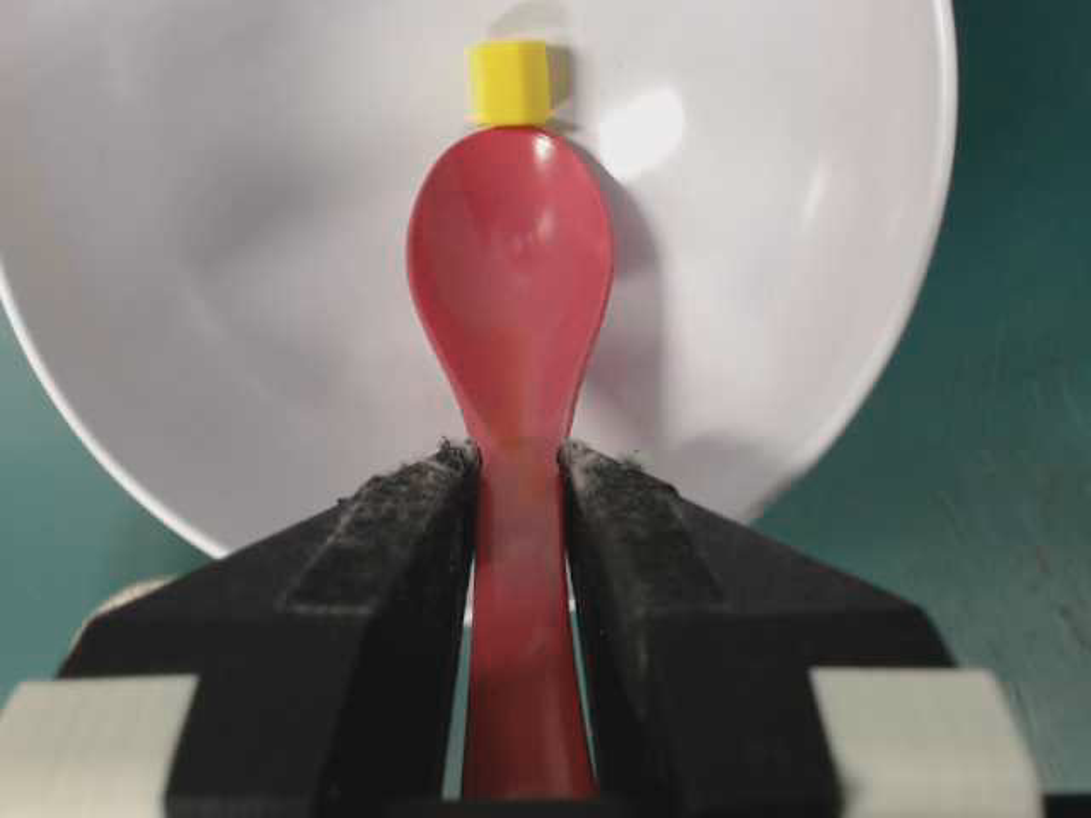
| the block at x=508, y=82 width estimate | 0.014 metres |
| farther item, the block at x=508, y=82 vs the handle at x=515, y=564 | the block |
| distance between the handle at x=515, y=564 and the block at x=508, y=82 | 0.098 metres |
